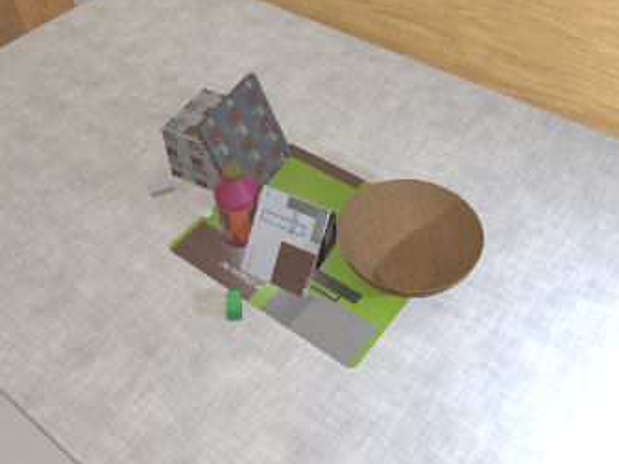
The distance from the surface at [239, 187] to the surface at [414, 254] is 28.7cm.
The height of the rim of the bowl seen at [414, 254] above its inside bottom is 8.7cm.
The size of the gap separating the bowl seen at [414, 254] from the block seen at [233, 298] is 15.7cm.
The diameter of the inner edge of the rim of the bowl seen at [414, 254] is 20.4cm.
